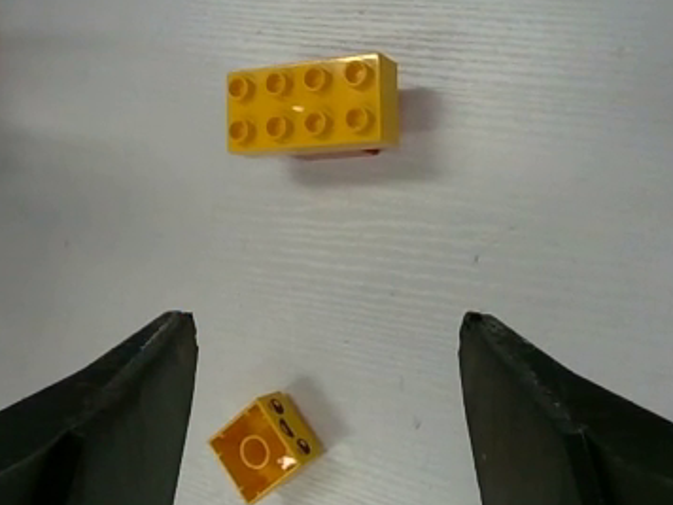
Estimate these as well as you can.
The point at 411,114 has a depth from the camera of 29.2cm.
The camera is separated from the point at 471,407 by 13.8cm.
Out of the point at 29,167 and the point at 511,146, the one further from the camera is the point at 29,167.
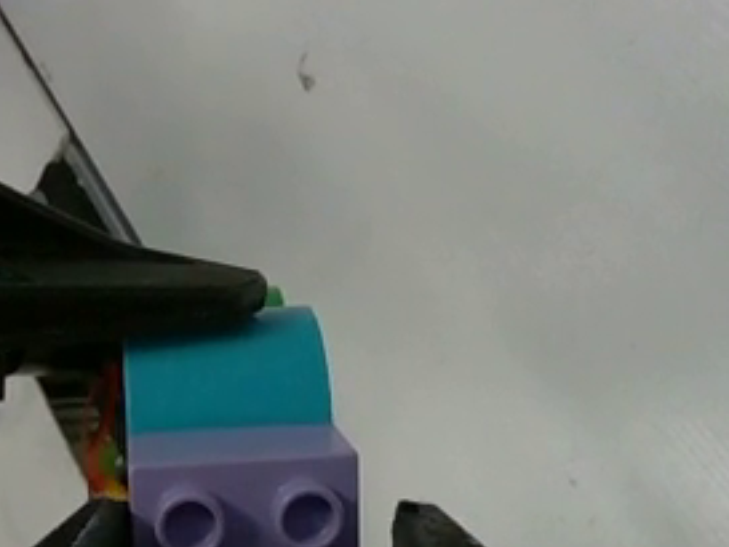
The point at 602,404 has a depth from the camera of 37.4cm.
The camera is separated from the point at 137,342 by 16.3cm.
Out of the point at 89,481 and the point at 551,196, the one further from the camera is the point at 89,481.
